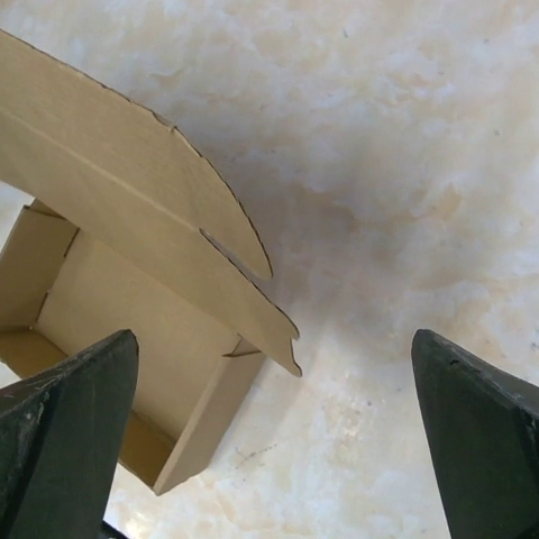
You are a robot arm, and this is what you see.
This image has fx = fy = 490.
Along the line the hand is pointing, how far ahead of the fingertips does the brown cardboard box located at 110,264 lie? The brown cardboard box located at 110,264: 15.1 cm.
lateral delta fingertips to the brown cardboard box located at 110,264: Looks like 12.4 cm to the left.
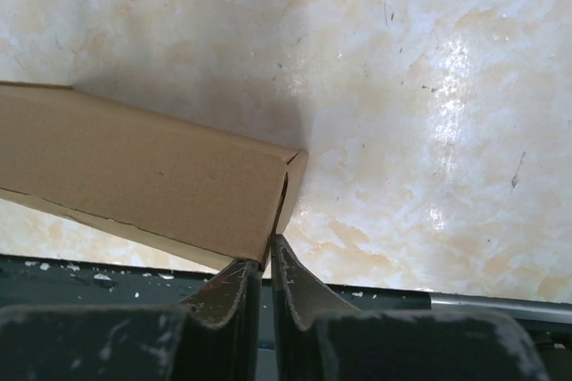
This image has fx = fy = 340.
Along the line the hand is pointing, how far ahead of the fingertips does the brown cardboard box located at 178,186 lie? The brown cardboard box: 1.7 cm.
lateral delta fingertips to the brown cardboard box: Looks like 3.8 cm to the left.
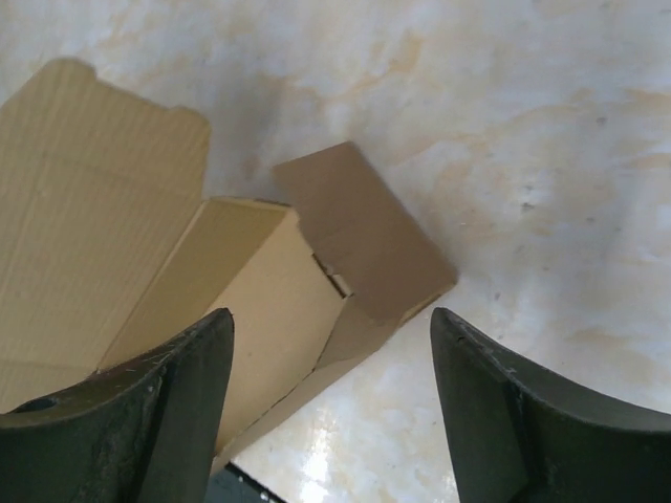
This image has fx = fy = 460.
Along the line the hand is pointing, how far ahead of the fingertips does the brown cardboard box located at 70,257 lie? The brown cardboard box located at 70,257: 6.5 cm.
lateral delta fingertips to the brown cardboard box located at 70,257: Looks like 13.4 cm to the left.
